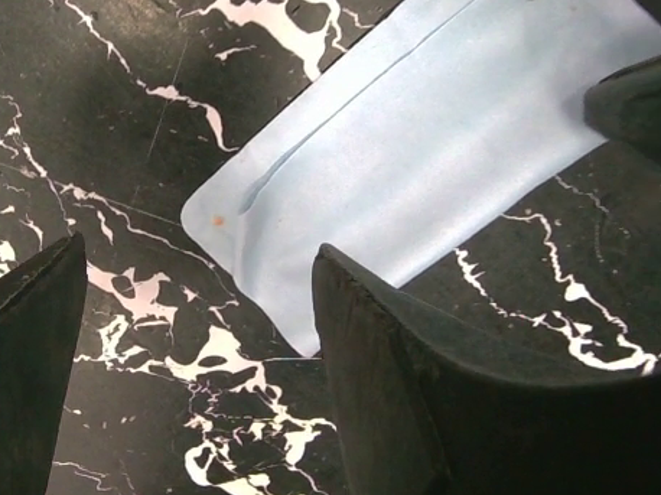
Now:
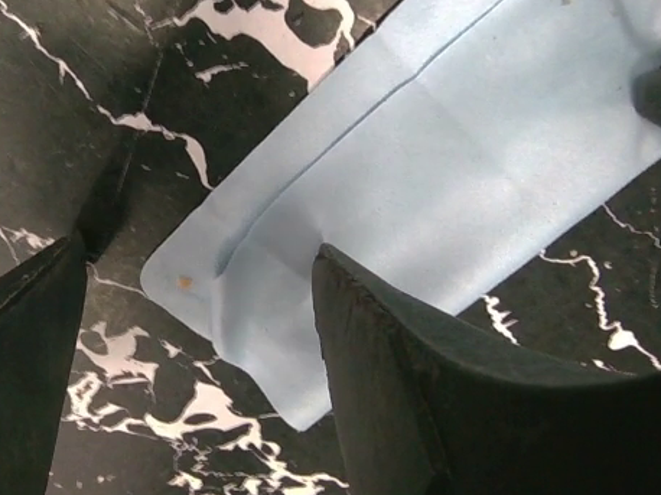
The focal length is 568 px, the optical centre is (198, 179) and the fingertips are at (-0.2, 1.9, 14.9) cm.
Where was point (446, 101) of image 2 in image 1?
[436, 75]
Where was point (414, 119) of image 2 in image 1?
[410, 89]
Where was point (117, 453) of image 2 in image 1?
[139, 394]
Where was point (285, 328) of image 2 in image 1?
[295, 266]
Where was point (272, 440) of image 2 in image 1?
[275, 383]
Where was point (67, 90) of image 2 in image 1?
[112, 66]
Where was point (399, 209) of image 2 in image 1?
[394, 167]
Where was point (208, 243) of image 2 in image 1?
[234, 190]
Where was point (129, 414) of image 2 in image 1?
[151, 356]
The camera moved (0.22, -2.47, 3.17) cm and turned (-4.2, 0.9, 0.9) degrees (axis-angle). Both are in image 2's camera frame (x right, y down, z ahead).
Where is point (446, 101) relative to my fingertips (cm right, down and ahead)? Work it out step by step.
In image 1: (436, 75)
Lens distortion: small
Corrected for the turn = (436, 75) rotated by (4.2, -0.9, -0.9) degrees = (427, 28)
Shift in y = 28 - 101 = -73 px
Pixels from centre = 28 - 179 = -151 px
Depth = (focal length · move down - pixels from centre · move ahead) / shift = (568 · (-2.47) - (-151) · 3.17) / (-73) = (-1402.96 - (-478.67)) / (-73) = -924.29 / (-73) = 12.7 cm
Right of the camera = (x - centre x) · depth / focal length = (446 - 198) · 12.7 / 568 = 5.5 cm
Down from the camera = (y - centre y) · depth / focal length = (101 - 179) · 12.7 / 568 = -1.7 cm
Offset = (right, down, depth) - fingertips = (5.5, -1.7, 12.7) - (-0.2, 1.9, 14.9) = (5.7, -3.6, -2.2) cm
Is that point where the fingertips would close? no
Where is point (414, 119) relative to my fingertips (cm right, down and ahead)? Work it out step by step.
In image 1: (410, 89)
Lens distortion: small
Corrected for the turn = (410, 89) rotated by (4.2, -0.9, -0.9) degrees = (401, 43)
Shift in y = 43 - 119 = -76 px
Pixels from centre = 43 - 179 = -136 px
Depth = (focal length · move down - pixels from centre · move ahead) / shift = (568 · (-2.47) - (-136) · 3.17) / (-76) = (-1402.96 - (-431.12)) / (-76) = -971.84 / (-76) = 12.8 cm
Right of the camera = (x - centre x) · depth / focal length = (414 - 198) · 12.8 / 568 = 4.9 cm
Down from the camera = (y - centre y) · depth / focal length = (119 - 179) · 12.8 / 568 = -1.4 cm
Offset = (right, down, depth) - fingertips = (4.9, -1.4, 12.8) - (-0.2, 1.9, 14.9) = (5.1, -3.3, -2.1) cm
Is that point where the fingertips would close? no
